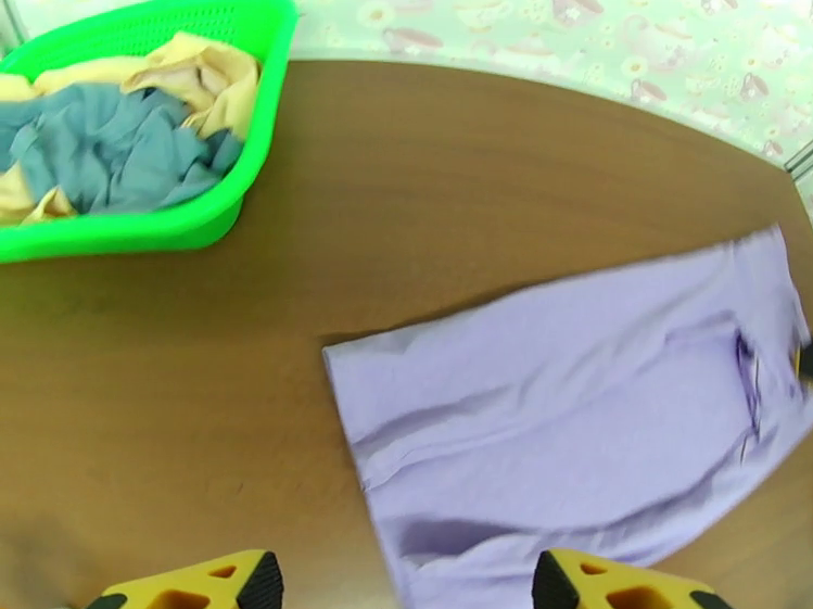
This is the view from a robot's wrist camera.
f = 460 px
Which object is closer to the gripper's fingertips in 3D space, the slate-blue shirt at column 110, row 152 or the green basket at column 163, row 231?
Answer:
The green basket.
Which sideways direction is toward the tan-yellow garment at column 206, row 76 for the gripper, left or right?
Answer:
Left.
To get to the green basket at column 163, row 231, what vertical direction in the photo does the tan-yellow garment at column 206, row 76 need to move in?
Answer:
Down.
In the direction the gripper is pointing, would moving 0.4 m take the fingertips beyond the tan-yellow garment at column 206, row 76? Yes or no?
Answer:
Yes.
